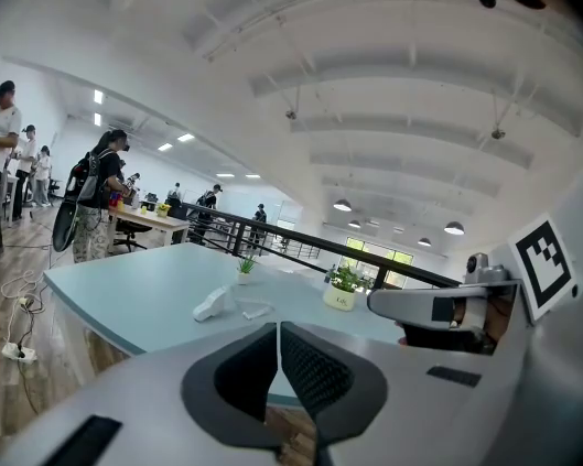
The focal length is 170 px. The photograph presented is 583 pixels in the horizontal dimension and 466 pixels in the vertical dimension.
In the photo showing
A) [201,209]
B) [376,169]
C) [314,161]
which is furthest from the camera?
[314,161]

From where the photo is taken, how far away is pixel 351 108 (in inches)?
115.31

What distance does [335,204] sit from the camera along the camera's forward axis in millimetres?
4731

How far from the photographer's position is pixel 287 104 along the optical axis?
3.14 m

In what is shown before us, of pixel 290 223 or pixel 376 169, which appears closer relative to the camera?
pixel 376 169

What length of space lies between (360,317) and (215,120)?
3379 mm

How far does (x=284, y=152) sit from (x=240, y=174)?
6.554 ft

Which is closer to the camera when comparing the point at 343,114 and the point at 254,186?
the point at 343,114

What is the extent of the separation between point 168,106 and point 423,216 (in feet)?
24.19

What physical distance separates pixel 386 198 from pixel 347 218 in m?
1.63

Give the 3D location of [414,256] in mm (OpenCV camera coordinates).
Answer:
(4706, 824, 5601)

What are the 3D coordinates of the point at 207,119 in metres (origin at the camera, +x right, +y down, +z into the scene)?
(-1.376, -1.958, 2.333)

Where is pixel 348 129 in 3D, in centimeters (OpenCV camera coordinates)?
(129.1, -229.3, 332.7)

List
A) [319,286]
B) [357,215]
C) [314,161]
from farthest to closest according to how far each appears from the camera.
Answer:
[357,215] > [314,161] > [319,286]

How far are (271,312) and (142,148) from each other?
6684mm

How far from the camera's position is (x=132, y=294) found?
26.6cm

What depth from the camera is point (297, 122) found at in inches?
150.72

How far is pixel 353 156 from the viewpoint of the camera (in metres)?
4.62

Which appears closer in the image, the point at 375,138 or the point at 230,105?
the point at 230,105

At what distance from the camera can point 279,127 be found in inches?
151.51

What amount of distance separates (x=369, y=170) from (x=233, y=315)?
5527 millimetres

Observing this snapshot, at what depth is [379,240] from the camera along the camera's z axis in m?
6.13

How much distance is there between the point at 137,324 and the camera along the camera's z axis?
0.650ft
